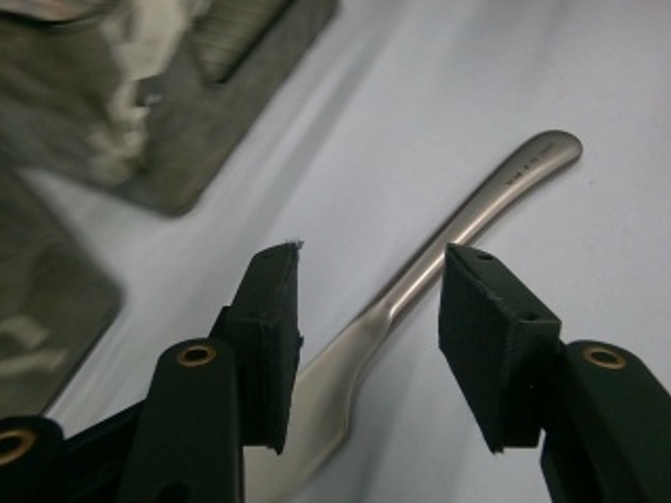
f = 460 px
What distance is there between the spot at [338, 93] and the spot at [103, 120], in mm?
103 mm

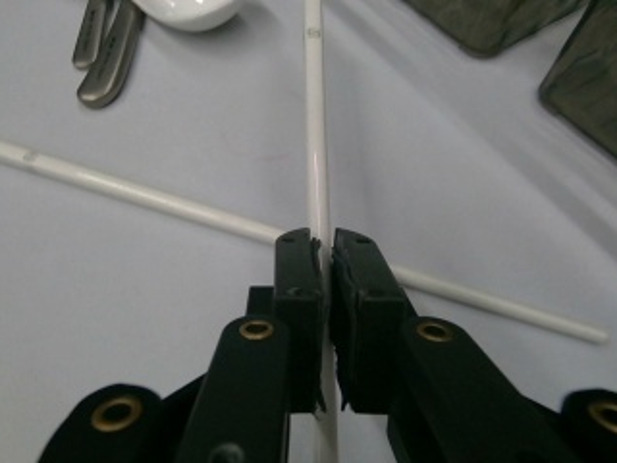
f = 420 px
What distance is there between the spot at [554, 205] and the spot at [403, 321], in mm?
112 mm

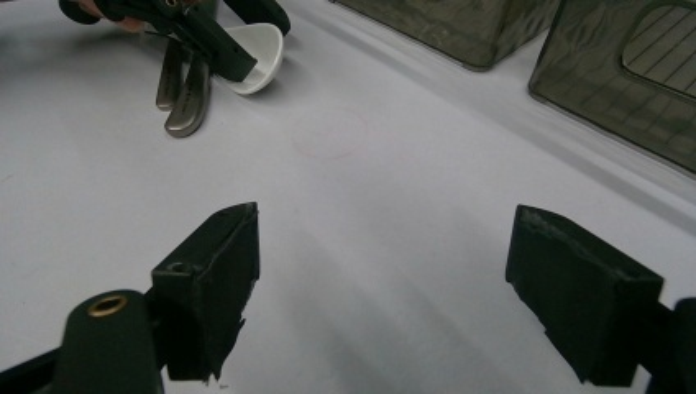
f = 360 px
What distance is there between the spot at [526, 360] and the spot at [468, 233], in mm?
49 mm

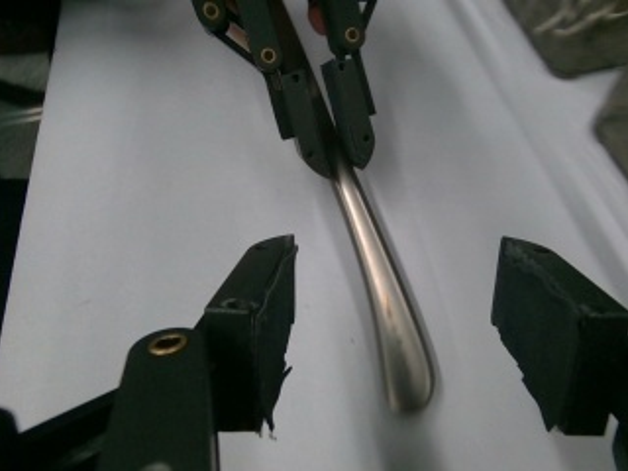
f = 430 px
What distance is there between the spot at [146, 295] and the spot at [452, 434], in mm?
125 mm

